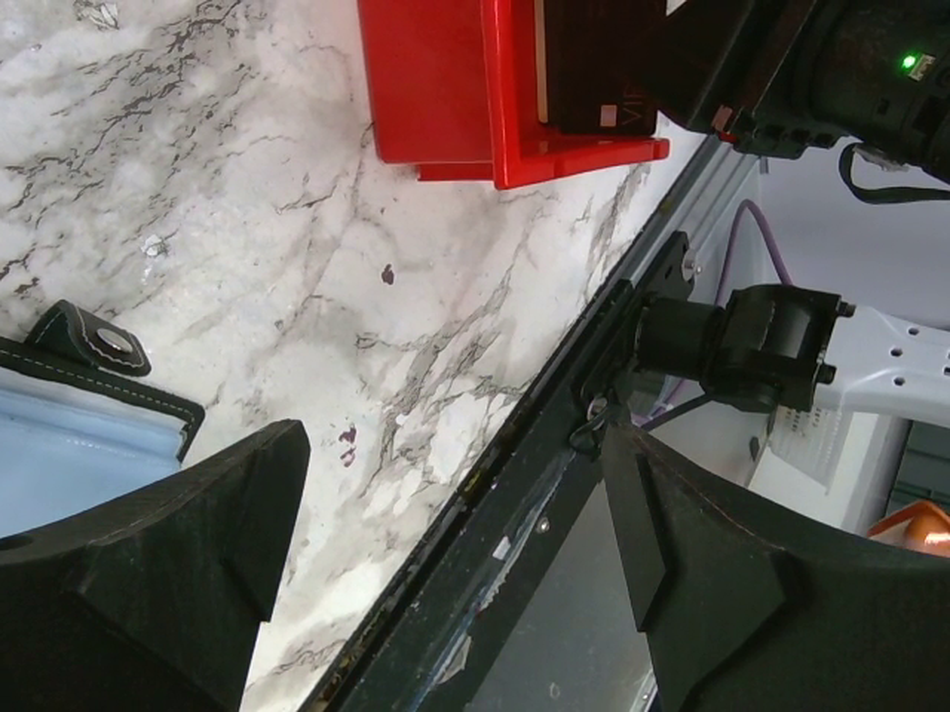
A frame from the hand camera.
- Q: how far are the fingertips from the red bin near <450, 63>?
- 14.6 cm
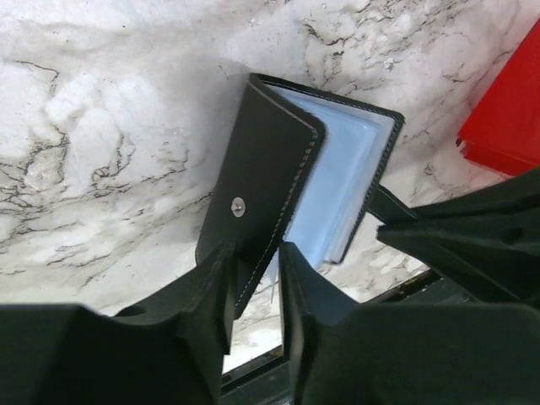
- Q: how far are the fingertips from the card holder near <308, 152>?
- 5.2 cm
